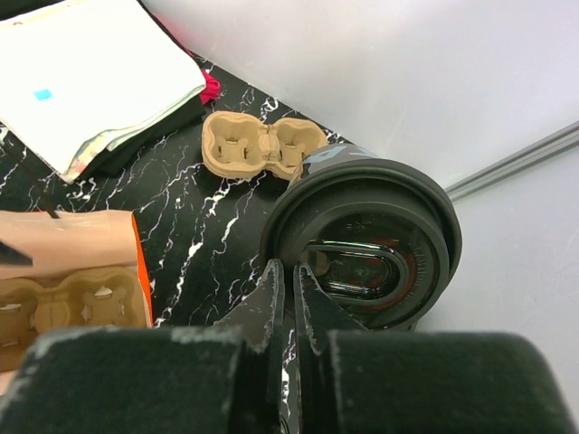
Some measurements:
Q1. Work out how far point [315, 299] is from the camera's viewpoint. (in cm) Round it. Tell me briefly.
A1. Close to 10 cm.

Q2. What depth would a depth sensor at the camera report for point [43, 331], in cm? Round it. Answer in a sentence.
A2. I'd estimate 43 cm.

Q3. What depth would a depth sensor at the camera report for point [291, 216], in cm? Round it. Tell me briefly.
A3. Somewhere near 15 cm.

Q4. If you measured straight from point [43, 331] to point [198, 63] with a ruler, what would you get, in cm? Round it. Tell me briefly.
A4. roughly 51 cm

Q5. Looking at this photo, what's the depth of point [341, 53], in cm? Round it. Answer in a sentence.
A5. Its depth is about 57 cm.

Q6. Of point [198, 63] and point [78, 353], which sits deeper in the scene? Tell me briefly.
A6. Point [198, 63], by depth.

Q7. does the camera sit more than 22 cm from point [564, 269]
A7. Yes

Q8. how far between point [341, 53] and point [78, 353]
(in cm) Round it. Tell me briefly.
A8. Approximately 61 cm.

